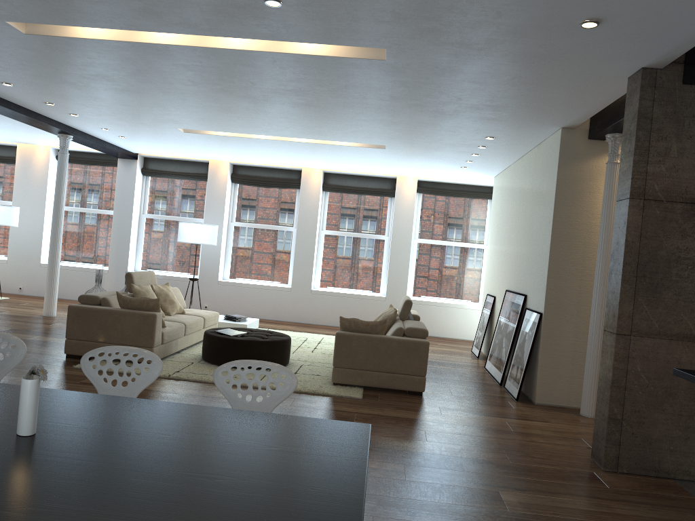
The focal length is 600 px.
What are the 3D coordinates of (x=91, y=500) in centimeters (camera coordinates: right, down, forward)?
(-66, 62, 155)

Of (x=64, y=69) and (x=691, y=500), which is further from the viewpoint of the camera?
(x=64, y=69)

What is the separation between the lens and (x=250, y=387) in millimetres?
3031

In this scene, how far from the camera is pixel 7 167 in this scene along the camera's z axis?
1244cm

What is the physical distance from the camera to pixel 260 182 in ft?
39.2

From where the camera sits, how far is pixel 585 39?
4.00 metres

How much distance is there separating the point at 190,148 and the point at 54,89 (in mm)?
3632

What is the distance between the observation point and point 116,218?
39.1ft

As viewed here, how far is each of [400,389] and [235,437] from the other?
437cm

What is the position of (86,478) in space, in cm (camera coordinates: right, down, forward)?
(-73, 61, 169)

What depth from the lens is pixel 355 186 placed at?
1190 centimetres

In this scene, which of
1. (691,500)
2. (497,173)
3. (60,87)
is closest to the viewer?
(691,500)

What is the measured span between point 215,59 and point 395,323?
141 inches

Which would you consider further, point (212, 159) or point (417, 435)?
point (212, 159)

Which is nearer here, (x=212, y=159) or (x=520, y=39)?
(x=520, y=39)

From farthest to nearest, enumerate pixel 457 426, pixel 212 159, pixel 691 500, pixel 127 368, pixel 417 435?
pixel 212 159, pixel 457 426, pixel 417 435, pixel 691 500, pixel 127 368

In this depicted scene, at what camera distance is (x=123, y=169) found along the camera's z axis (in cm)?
1190

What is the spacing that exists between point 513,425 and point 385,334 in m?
2.08

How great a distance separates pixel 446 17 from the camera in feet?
12.7

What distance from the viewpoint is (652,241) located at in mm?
4423

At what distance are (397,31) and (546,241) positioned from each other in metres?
3.40

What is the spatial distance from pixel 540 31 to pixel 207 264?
8966 millimetres

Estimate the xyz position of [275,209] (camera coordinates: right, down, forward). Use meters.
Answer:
(-1.45, -1.03, 12.09)
